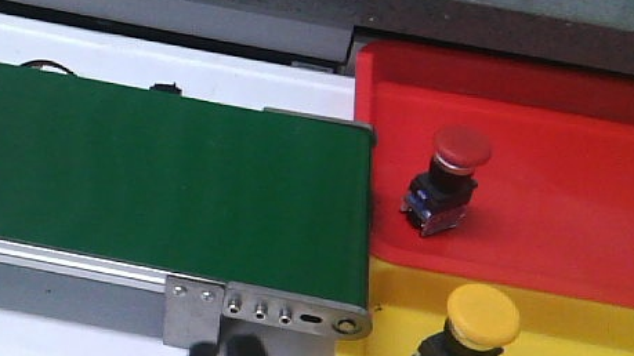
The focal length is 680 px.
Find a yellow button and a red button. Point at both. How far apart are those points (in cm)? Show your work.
Yellow button: at (482, 316), depth ≈ 35.5 cm
Red button: at (462, 146), depth ≈ 44.4 cm
Offset across the image ≈ 9.8 cm
Depth offset = 44.4 − 35.5 = 8.9 cm
Distance = √(offset across the image² + depth offset²) = √(9.8² + 8.9²) = 13.2 cm
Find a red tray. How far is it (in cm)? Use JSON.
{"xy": [565, 220], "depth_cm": 51.3}
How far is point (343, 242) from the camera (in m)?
0.394
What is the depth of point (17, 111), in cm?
44.6
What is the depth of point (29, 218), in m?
0.385
